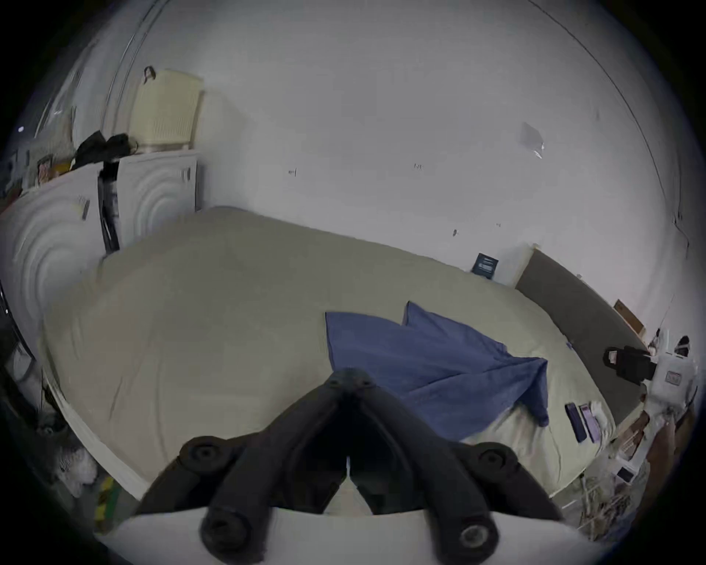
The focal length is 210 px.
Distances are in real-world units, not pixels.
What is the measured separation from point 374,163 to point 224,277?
2.918ft

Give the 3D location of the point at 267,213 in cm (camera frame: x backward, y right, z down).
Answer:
(-111.9, -50.8, -41.2)

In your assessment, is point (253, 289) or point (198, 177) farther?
point (198, 177)

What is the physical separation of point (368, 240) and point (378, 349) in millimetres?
840

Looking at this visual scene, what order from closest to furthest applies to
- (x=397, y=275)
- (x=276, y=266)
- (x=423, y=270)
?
(x=276, y=266) → (x=397, y=275) → (x=423, y=270)

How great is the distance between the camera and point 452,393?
1.137ft

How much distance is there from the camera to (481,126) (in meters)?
0.784

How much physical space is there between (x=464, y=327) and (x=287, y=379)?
509 mm

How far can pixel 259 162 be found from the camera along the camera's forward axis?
38.31 inches

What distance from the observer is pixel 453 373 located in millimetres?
398

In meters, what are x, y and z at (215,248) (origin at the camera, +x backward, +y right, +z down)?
(-0.603, -0.469, -0.117)

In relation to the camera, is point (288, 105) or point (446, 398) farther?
point (288, 105)

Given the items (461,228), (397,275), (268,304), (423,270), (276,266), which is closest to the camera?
(268,304)

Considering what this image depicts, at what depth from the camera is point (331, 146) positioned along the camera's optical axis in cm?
92.8

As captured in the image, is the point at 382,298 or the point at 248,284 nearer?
the point at 248,284

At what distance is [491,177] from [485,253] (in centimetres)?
47.2

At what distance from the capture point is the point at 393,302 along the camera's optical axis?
610 millimetres

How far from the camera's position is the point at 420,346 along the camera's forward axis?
45.9 cm

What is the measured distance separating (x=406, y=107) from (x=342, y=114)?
0.335m

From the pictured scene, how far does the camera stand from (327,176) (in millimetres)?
1007

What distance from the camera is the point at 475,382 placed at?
37.9cm

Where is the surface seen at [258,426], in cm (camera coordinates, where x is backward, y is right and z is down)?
(-23.7, -13.9, 20.8)

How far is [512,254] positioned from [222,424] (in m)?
1.603
